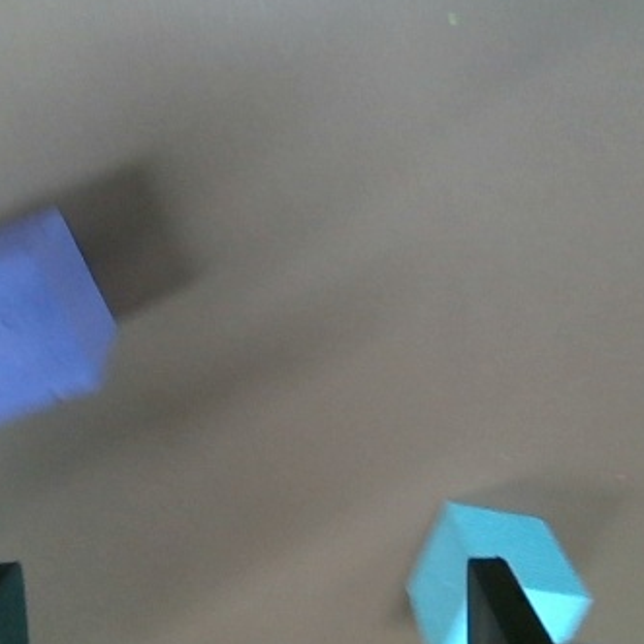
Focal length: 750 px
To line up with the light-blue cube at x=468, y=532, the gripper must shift right.
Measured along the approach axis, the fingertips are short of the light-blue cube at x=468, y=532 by 20.9 cm.
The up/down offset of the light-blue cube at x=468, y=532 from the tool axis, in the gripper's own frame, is 8.8 cm down.
